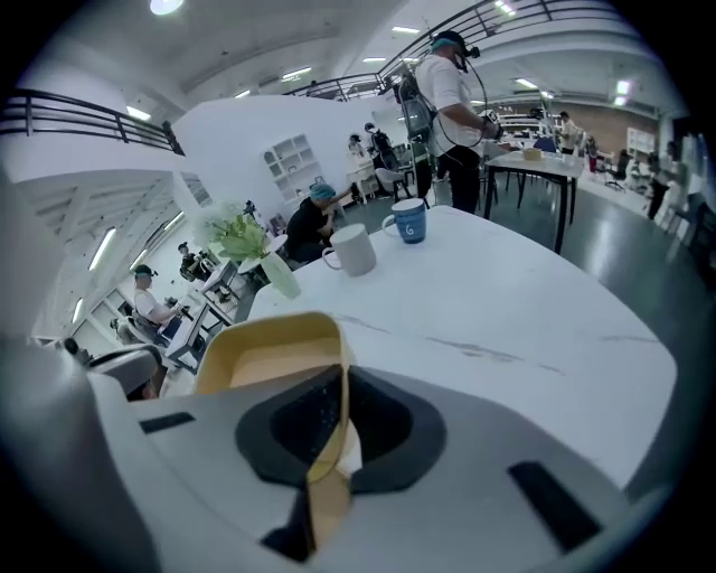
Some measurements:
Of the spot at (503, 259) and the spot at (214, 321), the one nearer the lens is the spot at (503, 259).
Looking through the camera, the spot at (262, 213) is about 10 feet away.
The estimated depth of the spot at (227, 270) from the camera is 8 feet.
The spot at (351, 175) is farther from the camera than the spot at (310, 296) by 9 feet.
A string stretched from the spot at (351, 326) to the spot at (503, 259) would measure 1 foot.
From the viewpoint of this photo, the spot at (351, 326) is 1 foot away.
